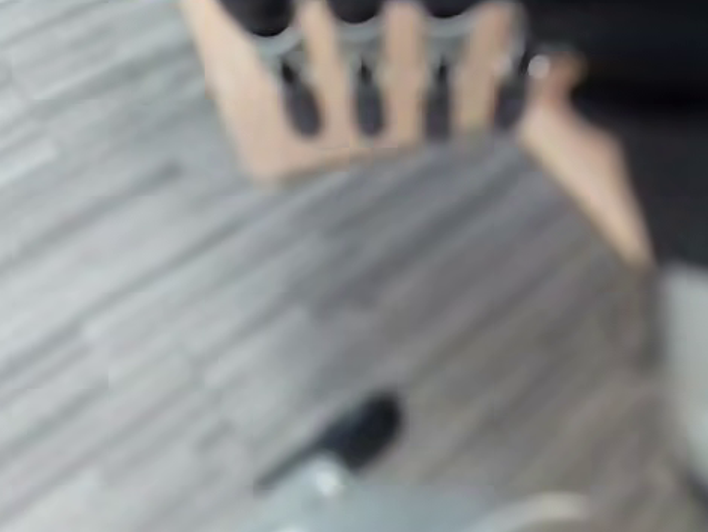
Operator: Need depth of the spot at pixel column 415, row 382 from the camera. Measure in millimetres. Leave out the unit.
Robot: 538
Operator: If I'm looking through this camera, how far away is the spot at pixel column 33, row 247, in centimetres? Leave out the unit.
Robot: 63.5
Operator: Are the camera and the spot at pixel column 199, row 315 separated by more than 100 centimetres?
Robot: No
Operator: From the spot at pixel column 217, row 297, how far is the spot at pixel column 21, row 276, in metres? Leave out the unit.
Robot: 0.237
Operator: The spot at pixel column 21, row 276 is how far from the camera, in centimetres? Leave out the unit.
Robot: 62.1
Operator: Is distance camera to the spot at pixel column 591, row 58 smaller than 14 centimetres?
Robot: Yes
